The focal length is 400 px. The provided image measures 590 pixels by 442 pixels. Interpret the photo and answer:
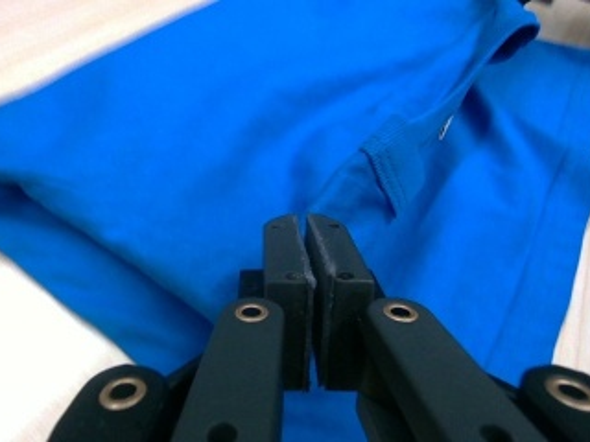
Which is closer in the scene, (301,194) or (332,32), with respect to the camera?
(301,194)

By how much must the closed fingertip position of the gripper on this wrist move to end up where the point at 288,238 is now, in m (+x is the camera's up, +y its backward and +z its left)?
(0.003, 0.020, 0.003)

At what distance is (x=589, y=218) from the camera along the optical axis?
7.34 inches

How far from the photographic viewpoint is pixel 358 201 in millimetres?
149

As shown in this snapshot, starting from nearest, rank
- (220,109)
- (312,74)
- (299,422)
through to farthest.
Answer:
(299,422), (220,109), (312,74)

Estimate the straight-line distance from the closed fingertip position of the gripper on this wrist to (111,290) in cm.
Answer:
5.9

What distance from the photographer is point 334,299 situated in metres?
0.07

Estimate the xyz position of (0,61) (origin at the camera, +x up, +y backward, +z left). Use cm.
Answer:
(7.9, -18.6, 14.5)

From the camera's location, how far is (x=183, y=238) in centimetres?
13.2

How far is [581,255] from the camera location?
0.18m

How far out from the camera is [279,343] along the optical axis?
6.2 centimetres

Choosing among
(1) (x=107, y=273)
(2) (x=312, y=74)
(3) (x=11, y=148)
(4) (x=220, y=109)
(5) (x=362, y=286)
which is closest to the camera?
(5) (x=362, y=286)

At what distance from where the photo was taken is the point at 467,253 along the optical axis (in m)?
0.16

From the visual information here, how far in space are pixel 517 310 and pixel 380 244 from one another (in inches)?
1.98

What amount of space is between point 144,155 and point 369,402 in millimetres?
129

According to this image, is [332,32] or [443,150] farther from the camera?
[332,32]

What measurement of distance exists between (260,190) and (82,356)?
0.281 ft

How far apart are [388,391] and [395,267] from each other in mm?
86

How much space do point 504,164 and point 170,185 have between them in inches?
6.09

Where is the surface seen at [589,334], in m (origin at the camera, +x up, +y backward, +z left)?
(-0.039, -0.146, -0.102)

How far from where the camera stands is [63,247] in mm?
125

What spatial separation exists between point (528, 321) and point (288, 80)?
0.479ft

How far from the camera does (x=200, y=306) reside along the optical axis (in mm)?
106

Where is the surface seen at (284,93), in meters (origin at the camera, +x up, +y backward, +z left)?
(0.062, -0.195, 0.005)

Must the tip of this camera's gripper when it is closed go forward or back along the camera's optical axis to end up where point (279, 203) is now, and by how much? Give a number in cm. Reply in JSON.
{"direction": "forward", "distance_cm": 4.2}

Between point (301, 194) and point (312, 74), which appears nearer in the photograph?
point (301, 194)

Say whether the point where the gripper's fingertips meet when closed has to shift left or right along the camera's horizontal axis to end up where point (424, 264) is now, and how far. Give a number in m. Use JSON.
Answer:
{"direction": "right", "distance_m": 0.046}
